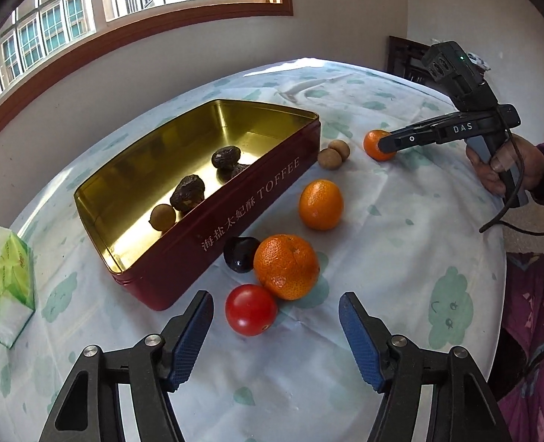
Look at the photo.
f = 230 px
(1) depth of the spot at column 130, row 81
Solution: 19 in
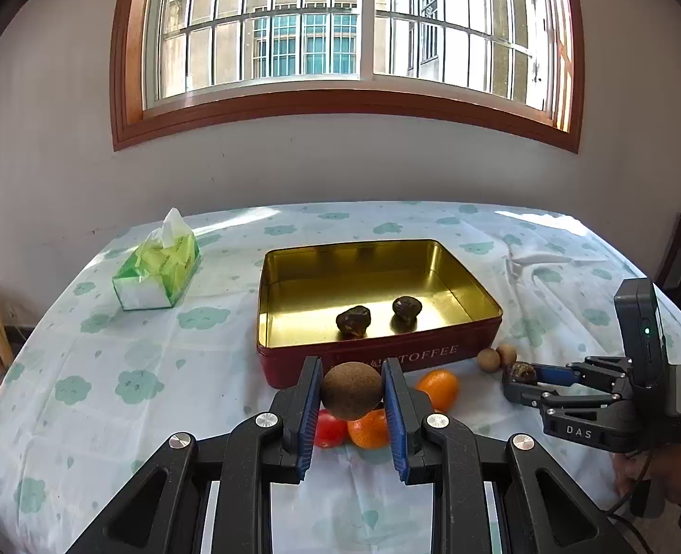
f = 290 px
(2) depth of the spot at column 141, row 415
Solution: 8 in
